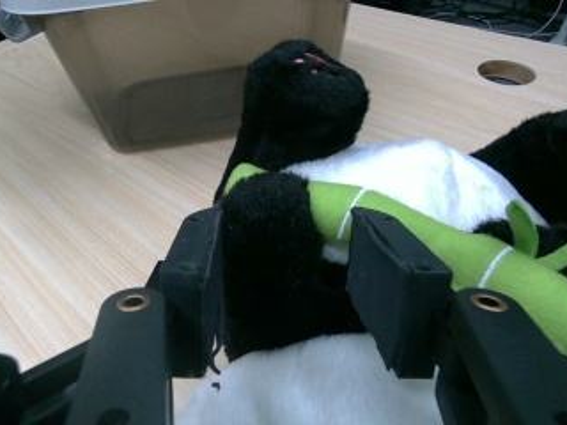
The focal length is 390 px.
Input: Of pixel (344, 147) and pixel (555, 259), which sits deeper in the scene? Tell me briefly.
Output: Of pixel (344, 147) and pixel (555, 259), the one with the larger depth is pixel (344, 147).
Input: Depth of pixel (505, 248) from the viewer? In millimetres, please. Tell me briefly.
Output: Measured from the camera, pixel (505, 248) is 90 mm away.
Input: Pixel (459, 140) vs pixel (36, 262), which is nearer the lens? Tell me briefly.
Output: For pixel (459, 140) versus pixel (36, 262), closer to the camera is pixel (36, 262).
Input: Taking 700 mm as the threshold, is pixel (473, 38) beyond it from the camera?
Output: nope
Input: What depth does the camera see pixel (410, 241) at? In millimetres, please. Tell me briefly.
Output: Pixel (410, 241) is at a depth of 82 mm.
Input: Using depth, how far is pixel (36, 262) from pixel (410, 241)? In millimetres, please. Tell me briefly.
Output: The direct distance between pixel (36, 262) and pixel (410, 241) works out to 246 mm.
